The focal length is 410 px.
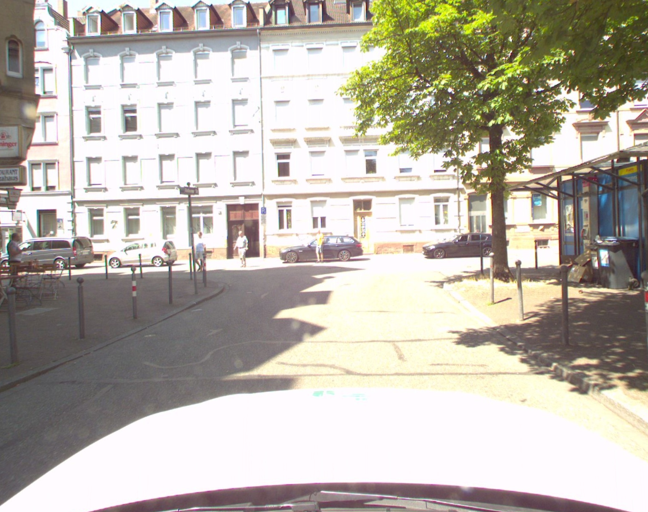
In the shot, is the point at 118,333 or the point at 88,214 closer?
the point at 118,333

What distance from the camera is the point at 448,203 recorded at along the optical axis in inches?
1080

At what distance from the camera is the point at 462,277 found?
11988 mm

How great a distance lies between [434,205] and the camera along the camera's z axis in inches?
1085

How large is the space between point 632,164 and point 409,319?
6.12m

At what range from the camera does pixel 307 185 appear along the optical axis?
27920 mm

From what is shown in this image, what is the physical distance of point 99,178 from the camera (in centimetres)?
2934

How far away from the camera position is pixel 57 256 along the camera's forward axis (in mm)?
24570

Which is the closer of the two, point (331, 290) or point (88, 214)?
point (331, 290)

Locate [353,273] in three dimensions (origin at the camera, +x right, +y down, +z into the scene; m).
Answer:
(1.13, 0.64, 15.20)

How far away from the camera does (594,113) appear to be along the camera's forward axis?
592 cm

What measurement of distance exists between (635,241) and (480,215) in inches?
766

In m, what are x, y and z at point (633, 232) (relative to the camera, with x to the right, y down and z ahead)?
(6.77, -0.51, 8.67)

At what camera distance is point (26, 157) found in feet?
30.8

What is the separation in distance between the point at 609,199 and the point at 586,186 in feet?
2.03

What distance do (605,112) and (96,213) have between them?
31038mm

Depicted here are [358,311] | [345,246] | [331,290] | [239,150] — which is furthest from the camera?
[239,150]

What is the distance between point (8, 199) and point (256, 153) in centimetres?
1842

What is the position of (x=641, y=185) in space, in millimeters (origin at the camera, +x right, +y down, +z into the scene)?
(6693, -1474, 8280)

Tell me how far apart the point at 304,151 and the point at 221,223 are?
7.50 m

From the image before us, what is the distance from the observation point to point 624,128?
25833 mm

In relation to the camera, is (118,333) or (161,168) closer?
(118,333)

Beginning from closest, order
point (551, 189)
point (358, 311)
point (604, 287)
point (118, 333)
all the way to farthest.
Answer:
point (118, 333)
point (358, 311)
point (604, 287)
point (551, 189)
